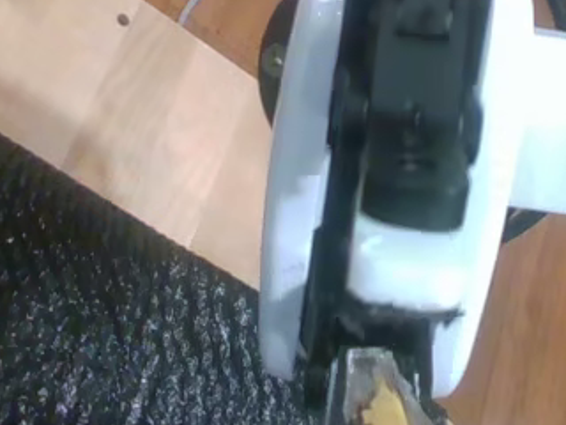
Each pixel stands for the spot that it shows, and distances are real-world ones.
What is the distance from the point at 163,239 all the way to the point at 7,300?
83mm

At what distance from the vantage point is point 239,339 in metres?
0.550

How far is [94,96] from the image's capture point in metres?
0.649

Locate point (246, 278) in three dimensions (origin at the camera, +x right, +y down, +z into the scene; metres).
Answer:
(-0.022, 0.041, 0.677)

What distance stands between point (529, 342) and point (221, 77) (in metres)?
1.312

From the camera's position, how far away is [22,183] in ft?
1.652

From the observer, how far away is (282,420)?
21.88 inches

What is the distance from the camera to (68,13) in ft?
2.153

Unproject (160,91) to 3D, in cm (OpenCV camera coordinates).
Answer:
(-7.5, -7.4, 67.8)

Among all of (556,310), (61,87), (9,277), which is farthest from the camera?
(556,310)

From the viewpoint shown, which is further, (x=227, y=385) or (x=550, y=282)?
(x=550, y=282)

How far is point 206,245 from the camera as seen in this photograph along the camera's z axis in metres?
0.664

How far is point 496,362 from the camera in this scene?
182.8 centimetres

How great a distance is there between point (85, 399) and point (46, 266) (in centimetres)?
6.2

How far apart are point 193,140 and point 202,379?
0.195 metres

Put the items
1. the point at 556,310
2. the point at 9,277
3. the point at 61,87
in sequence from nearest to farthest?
the point at 9,277 < the point at 61,87 < the point at 556,310

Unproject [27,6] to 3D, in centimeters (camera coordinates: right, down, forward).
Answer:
(-14.4, -11.7, 64.0)

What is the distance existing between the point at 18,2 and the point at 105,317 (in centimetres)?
22.0

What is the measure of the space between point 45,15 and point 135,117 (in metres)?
0.076

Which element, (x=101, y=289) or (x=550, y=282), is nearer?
(x=101, y=289)

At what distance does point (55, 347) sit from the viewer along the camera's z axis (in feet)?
1.621

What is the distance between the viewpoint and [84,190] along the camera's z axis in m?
0.520

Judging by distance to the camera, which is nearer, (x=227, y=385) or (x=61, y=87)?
(x=227, y=385)
